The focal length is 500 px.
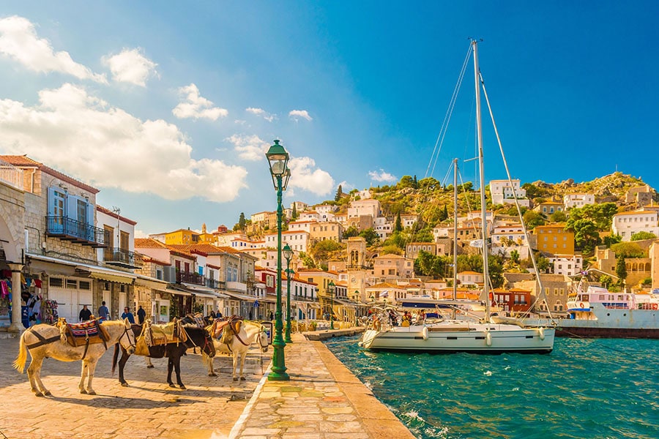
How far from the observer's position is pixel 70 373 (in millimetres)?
11109

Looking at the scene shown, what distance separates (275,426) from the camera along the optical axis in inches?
255

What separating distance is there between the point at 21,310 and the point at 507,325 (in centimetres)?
2246

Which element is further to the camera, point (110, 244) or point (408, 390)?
point (110, 244)

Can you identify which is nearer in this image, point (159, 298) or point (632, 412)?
point (632, 412)

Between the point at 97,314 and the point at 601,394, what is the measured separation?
20.0 m

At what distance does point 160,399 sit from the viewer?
8906 mm

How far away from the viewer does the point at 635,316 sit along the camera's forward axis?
5681cm

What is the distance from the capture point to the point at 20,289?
16.1 meters

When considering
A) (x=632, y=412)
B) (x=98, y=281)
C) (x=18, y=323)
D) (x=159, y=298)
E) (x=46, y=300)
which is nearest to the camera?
(x=632, y=412)

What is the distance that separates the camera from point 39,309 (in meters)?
18.8

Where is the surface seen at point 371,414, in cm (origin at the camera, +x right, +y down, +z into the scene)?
(64, 296, 757)

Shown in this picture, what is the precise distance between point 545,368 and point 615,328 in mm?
40509

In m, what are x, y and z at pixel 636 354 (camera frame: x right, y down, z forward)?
(20.72, 9.11, 33.72)

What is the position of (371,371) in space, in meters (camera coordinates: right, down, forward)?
(1.66, 5.98, 19.69)

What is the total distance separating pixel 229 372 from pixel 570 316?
63.8 m

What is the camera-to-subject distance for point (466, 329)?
26578mm

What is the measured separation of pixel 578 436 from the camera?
10617 millimetres

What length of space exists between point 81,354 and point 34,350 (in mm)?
761

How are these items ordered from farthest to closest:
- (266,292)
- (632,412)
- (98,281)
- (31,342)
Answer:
(266,292), (98,281), (632,412), (31,342)

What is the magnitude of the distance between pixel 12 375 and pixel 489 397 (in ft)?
40.2

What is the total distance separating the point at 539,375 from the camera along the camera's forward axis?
19.9m

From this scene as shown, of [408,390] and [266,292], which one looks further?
[266,292]
